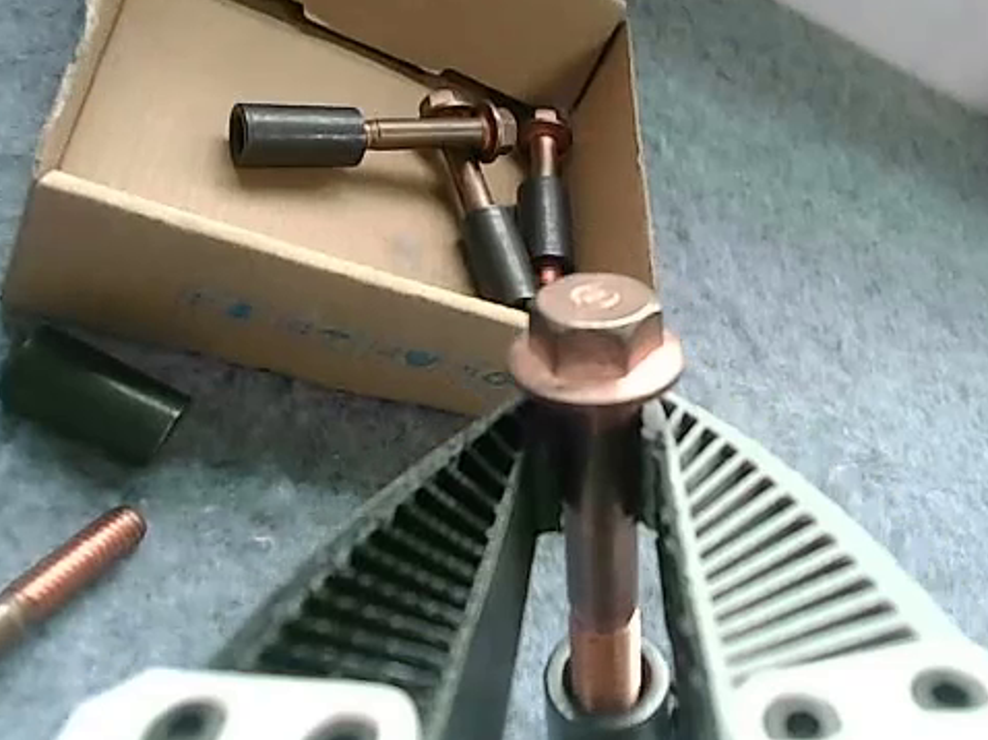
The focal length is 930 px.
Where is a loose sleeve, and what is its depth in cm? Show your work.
Pixel: (85, 391)
Edge pixels: (70, 438), (109, 354)
Size in pixels = √((109 − 70)² + (438 − 354)²) = 93 px
Physical size ≈ 1.9 cm
Distance from the camera = focal length × physical size ÷ size in pixels = 930 × 1.9 ÷ 93 = 19.0 cm
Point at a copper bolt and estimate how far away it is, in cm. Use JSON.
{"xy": [596, 457], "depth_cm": 11.4}
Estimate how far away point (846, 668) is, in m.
0.077
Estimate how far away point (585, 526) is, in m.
0.119
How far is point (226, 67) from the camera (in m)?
0.279
